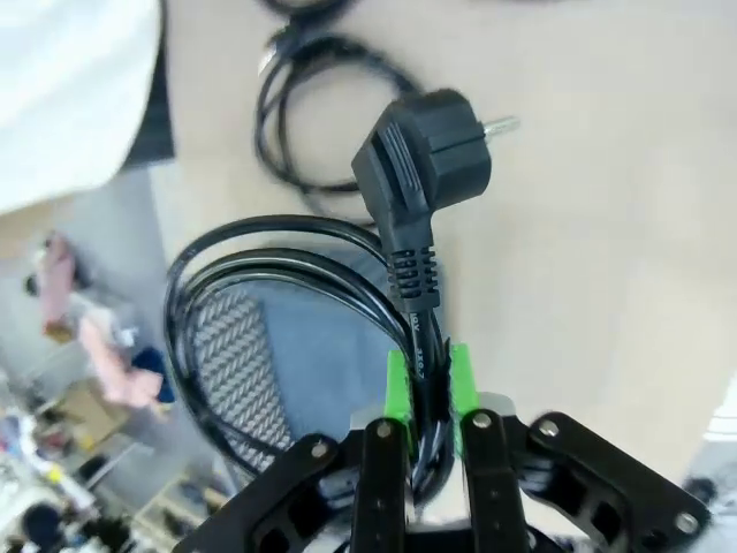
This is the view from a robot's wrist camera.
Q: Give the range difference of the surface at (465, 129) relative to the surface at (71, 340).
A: around -2096 millimeters
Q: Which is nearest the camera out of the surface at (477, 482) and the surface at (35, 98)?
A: the surface at (477, 482)
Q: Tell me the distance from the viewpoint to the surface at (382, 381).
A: around 433 millimeters
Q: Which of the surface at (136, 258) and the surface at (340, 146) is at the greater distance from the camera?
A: the surface at (136, 258)
